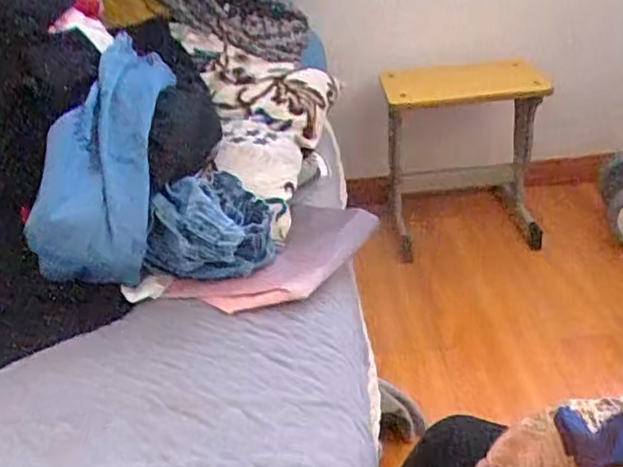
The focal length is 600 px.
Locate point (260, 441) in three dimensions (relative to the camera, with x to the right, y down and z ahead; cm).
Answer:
(-4.3, 17.4, 50.6)

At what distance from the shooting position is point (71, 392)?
580 millimetres

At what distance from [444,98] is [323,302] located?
82.6 centimetres

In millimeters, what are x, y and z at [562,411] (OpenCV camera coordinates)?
(134, 95, 323)

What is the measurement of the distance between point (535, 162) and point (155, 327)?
133.1cm

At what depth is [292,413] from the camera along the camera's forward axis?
534 millimetres

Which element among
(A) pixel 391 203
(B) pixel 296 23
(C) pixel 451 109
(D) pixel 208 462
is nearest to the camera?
(D) pixel 208 462

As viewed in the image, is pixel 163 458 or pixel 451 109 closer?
pixel 163 458

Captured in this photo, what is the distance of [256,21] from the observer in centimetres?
109.9

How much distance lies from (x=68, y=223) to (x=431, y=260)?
997 millimetres

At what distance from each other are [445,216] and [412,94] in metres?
0.354

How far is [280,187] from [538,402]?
77.4 centimetres

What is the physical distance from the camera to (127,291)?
68.8 centimetres

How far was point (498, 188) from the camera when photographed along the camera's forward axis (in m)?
1.593

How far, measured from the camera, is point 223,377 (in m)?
0.575

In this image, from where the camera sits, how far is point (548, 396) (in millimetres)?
1225

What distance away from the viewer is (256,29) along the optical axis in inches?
43.07

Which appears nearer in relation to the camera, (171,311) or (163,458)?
(163,458)

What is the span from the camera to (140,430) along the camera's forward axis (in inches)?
20.77

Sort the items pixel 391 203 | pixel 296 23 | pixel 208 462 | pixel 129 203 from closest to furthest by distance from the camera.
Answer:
pixel 208 462 < pixel 129 203 < pixel 296 23 < pixel 391 203

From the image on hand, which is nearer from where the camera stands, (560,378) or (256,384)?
(256,384)

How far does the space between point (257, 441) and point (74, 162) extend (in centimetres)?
34.7

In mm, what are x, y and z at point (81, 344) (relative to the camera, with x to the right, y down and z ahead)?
(-246, 118, 644)
